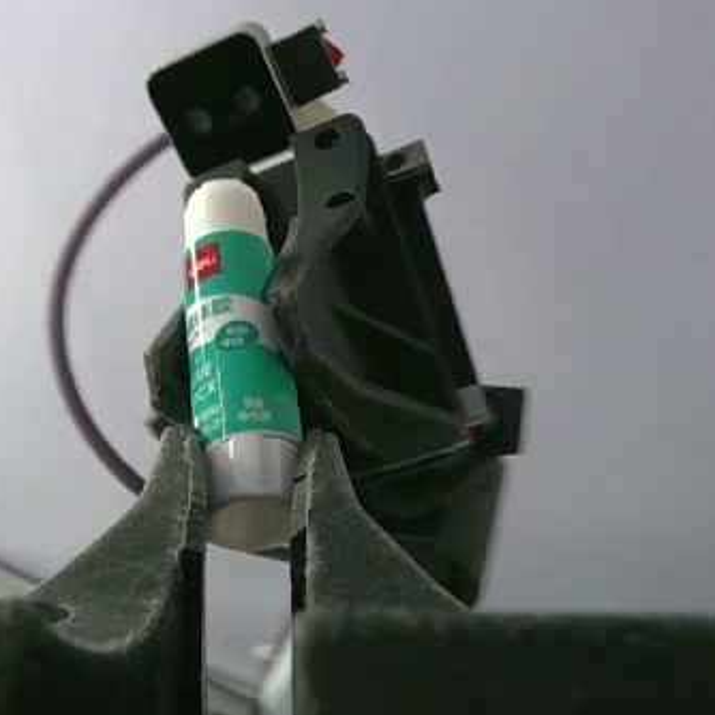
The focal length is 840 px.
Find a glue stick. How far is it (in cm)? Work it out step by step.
Position in the image: (242, 386)
Edges: (192, 372), (280, 358)
Size in the image = sqrt((280 - 192)**2 + (372 - 358)**2) = 89 px
True size ~ 1.7 cm
Depth = focal length * true size / size in the image = 840 * 1.7 / 89 = 16.0 cm
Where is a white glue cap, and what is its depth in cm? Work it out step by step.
Position in the image: (223, 204)
Edges: (186, 216), (262, 206)
Size in the image = sqrt((262 - 186)**2 + (216 - 206)**2) = 77 px
True size ~ 1.9 cm
Depth = focal length * true size / size in the image = 840 * 1.9 / 77 = 20.7 cm
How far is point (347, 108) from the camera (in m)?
0.723
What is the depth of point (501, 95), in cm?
68.9
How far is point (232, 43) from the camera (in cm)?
27.2
